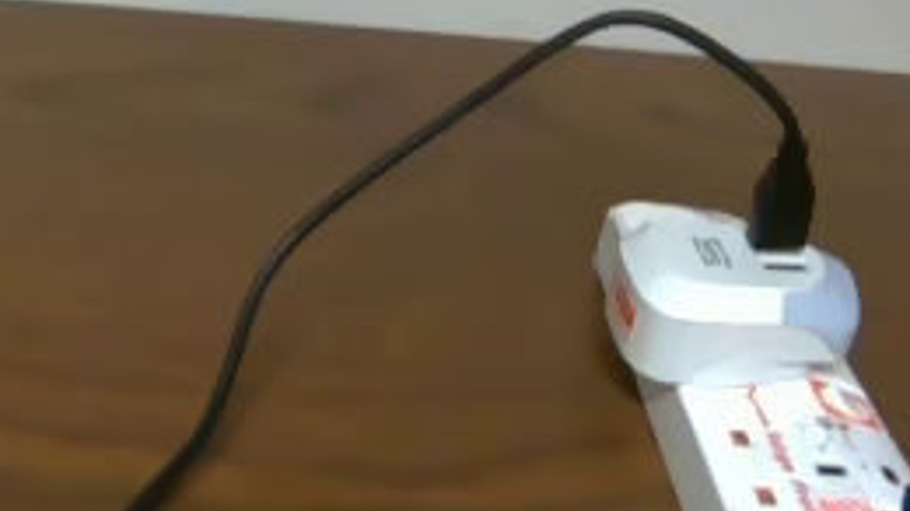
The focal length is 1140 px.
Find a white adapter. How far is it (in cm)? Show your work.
Position in the image: (733, 320)
Opposite edges: (684, 503), (886, 435)
Size in pixels = sqrt((886 - 684)^2 + (503 - 435)^2) = 213 px
Actual size ≈ 6.2 cm
Depth = focal length * actual size / size in pixels = 1140 * 6.2 / 213 = 33.2 cm
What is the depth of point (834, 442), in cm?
31.3
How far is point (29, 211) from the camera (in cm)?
43.9
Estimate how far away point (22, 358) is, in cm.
36.6
